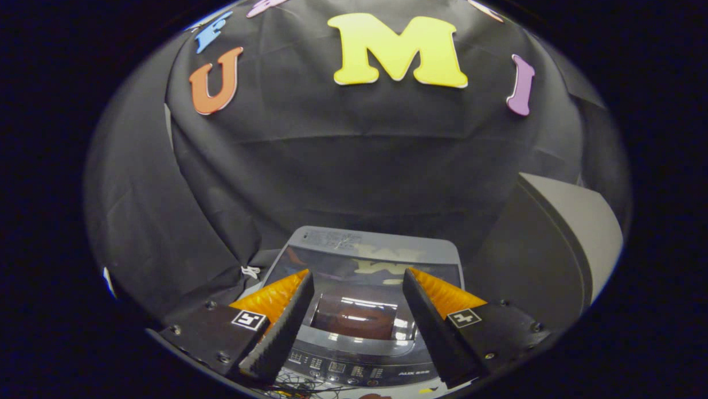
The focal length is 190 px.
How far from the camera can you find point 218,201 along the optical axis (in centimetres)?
53.4

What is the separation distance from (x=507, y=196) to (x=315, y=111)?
1.934 feet

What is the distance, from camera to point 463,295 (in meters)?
0.087

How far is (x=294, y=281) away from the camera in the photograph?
12.3 centimetres

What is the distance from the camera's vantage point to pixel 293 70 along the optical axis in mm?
338

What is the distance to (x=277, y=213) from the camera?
0.549 metres

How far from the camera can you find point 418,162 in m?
0.430

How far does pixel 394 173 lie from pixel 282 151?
0.300 metres

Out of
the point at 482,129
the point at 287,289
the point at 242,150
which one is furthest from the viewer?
the point at 242,150

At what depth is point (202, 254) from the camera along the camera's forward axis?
49.2 centimetres

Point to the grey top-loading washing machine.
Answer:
[363, 312]

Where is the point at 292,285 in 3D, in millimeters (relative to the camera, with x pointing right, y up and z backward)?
(-45, -69, -116)

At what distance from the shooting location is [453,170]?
1.390 feet

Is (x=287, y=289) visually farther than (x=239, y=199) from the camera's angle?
No

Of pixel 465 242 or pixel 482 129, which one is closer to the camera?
pixel 482 129

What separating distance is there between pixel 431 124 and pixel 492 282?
52.8 centimetres

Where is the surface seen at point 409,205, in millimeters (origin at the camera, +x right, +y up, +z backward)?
(148, -17, -486)

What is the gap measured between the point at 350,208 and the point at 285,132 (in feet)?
0.958
